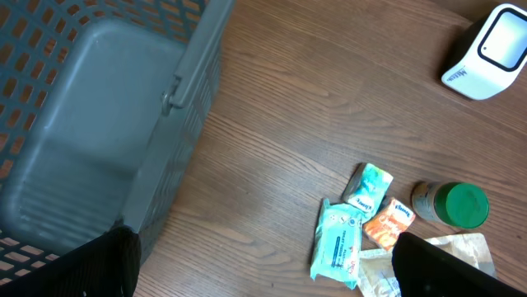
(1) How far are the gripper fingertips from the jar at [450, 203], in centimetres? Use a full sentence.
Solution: The gap between the jaw tips and the jar at [450, 203] is about 39.5 centimetres.
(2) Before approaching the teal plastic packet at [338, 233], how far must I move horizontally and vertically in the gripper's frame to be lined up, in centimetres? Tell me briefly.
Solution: It's 11.8 centimetres to the right and 23.8 centimetres down.
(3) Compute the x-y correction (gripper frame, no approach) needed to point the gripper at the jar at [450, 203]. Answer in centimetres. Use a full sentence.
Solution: The gripper should go 26.8 centimetres to the right and 16.5 centimetres down.
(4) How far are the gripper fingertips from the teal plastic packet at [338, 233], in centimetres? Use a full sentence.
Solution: The gap between the jaw tips and the teal plastic packet at [338, 233] is about 36.8 centimetres.
